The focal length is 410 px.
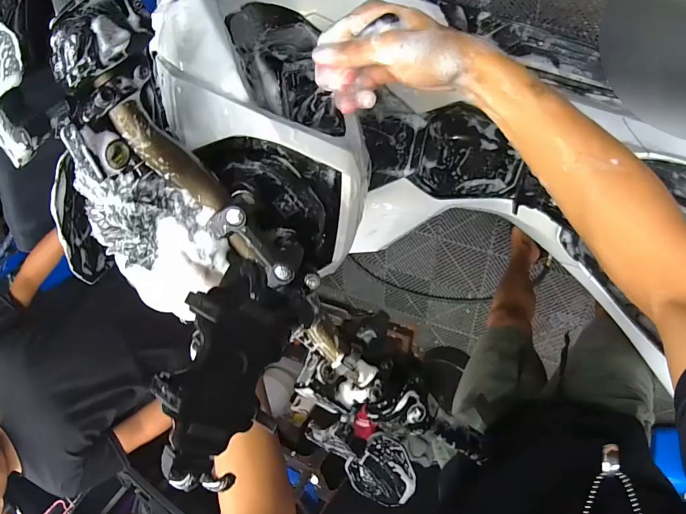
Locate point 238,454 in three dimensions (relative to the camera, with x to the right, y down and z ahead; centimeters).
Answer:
(-11.0, 18.4, 35.1)

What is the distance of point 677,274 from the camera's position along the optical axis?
0.214 m

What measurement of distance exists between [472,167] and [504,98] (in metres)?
0.356

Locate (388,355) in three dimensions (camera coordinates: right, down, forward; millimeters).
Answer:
(42, 92, 373)

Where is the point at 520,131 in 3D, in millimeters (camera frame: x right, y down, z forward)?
(129, -99, 277)

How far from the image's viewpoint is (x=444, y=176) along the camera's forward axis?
0.627 m

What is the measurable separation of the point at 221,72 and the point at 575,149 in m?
0.298

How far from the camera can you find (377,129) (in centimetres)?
59.3

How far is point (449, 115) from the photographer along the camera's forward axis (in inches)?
22.48

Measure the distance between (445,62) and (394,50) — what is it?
0.038 m

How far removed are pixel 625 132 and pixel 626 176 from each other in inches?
13.69

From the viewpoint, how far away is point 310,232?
362mm

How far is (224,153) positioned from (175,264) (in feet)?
0.488

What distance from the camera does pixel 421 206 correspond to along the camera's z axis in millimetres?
674

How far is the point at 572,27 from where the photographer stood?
89.3 centimetres

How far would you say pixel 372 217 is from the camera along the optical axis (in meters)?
0.693

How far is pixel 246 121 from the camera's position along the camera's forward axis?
1.072 feet
